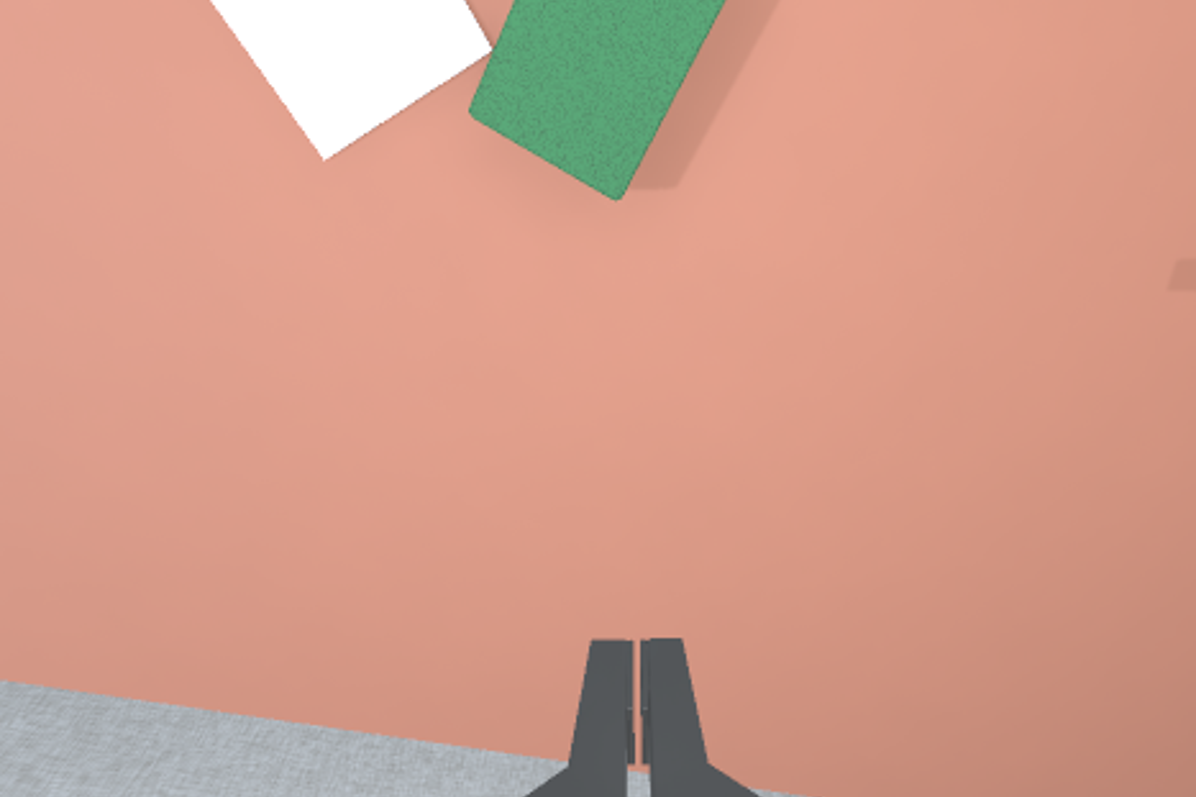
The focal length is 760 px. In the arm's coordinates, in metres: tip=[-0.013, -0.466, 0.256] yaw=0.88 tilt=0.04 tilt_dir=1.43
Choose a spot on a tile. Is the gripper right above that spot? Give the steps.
Tile: at (349, 44)
Spot straight below the gripper: (613, 275)
Gap right in the image ≈ -0.105 m
Gap up in the image ≈ 0.096 m
Image right, in the arm's axes = (cos(yaw), sin(yaw)) = (cos(0.88), sin(0.88)) = (0.637, 0.771)
Image up, in the arm's axes = (-sin(yaw), cos(yaw)) = (-0.771, 0.637)
Move = gap right * image right + gap up * image up = -0.105 * (0.637, 0.771) + 0.096 * (-0.771, 0.637) = (-0.141, -0.020) m
New position = tip + move = (-0.013, -0.466) + (-0.141, -0.020) = (-0.154, -0.486) m
Length of the move = sqrt((-0.141)^2 + (-0.020)^2) = 0.142 m
Lined up (within 0.02 m)? 0.142 >= 0.02, so no
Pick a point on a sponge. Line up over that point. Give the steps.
Sponge: at (595, 70)
Spot straight below the gripper: (613, 275)
Gap right in the image ≈ -0.005 m
Gap up in the image ≈ 0.086 m
Image right, in the arm's axes = (cos(yaw), sin(yaw)) = (cos(0.88), sin(0.88)) = (0.637, 0.771)
Image up, in the arm's axes = (-sin(yaw), cos(yaw)) = (-0.771, 0.637)
Move = gap right * image right + gap up * image up = -0.005 * (0.637, 0.771) + 0.086 * (-0.771, 0.637) = (-0.069, 0.051) m
New position = tip + move = (-0.013, -0.466) + (-0.069, 0.051) = (-0.082, -0.415) m
Length of the move = sqrt((-0.069)^2 + 0.051^2) = 0.086 m
Already lined up (within 0.02 m)? 0.086 >= 0.02, so no
